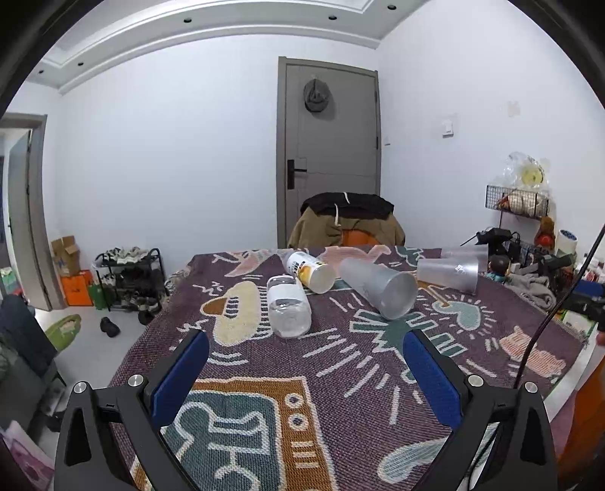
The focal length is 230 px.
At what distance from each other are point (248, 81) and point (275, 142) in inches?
23.71

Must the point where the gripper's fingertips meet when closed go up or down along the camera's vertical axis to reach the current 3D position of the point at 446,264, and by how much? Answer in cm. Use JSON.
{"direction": "up", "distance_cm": 3.1}

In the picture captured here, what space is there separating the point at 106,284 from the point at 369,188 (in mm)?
2431

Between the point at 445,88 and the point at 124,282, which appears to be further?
the point at 124,282

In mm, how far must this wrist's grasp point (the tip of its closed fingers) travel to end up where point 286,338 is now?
216

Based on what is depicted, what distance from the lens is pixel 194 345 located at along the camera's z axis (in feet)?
0.30

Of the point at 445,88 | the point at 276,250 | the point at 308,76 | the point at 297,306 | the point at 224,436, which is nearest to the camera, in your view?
the point at 224,436

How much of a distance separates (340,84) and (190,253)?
189.6cm

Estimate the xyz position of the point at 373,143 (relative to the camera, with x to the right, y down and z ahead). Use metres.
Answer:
(0.589, -1.021, 1.745)

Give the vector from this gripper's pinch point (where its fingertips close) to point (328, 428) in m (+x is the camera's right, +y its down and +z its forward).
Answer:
(0.024, 0.128, 0.056)

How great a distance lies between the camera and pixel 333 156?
5.679ft

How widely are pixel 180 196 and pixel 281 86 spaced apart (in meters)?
1.19

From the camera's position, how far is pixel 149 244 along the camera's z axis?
1.65 meters

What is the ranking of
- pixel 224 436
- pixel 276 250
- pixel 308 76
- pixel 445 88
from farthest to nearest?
pixel 308 76, pixel 445 88, pixel 276 250, pixel 224 436

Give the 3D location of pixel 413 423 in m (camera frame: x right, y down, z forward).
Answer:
(0.114, 0.169, 0.181)

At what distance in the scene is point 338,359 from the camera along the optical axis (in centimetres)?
28.7

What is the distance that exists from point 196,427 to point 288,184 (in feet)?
5.72

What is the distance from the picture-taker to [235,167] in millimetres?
1622

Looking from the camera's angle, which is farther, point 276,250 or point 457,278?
point 276,250

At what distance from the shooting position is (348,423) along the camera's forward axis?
19.3cm

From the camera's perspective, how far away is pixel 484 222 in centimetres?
87.1

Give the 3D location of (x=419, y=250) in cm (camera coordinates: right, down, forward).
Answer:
(36.3, -3.7, 67.3)

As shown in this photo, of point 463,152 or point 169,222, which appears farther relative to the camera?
point 169,222

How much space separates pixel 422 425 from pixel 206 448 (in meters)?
0.22

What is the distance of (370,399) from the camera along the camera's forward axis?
221 mm

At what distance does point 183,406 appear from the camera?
0.641ft

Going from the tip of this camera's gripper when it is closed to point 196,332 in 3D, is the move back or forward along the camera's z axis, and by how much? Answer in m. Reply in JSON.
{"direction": "back", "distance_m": 0.033}
